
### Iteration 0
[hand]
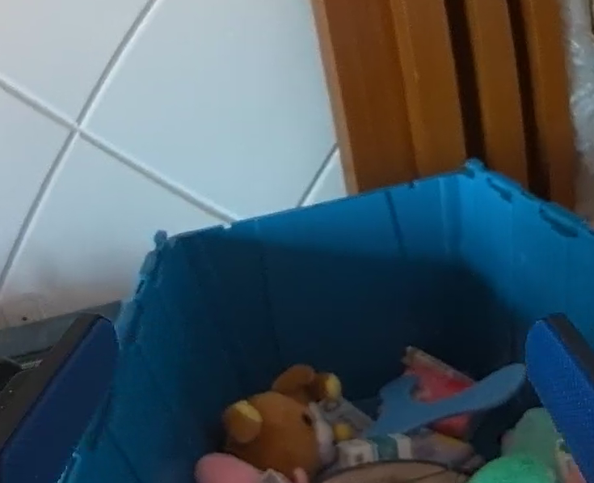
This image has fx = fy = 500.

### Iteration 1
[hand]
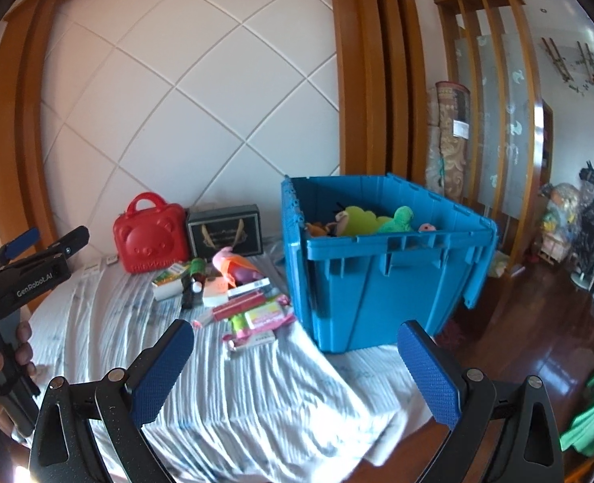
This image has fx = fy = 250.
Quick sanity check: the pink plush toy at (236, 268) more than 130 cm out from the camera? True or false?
false
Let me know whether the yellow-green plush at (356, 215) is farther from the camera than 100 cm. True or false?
false
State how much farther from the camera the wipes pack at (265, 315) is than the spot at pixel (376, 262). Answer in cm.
20 cm
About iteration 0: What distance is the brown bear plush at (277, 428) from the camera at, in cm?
44 cm
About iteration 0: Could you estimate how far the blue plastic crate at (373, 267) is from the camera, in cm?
62 cm
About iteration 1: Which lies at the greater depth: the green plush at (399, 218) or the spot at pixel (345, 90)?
the spot at pixel (345, 90)
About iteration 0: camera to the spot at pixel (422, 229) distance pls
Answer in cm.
61 cm
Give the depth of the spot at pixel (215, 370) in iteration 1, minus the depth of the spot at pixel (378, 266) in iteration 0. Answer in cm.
-15 cm
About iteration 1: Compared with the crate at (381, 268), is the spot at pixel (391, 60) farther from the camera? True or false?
true
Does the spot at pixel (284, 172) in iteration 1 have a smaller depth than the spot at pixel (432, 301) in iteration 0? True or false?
false
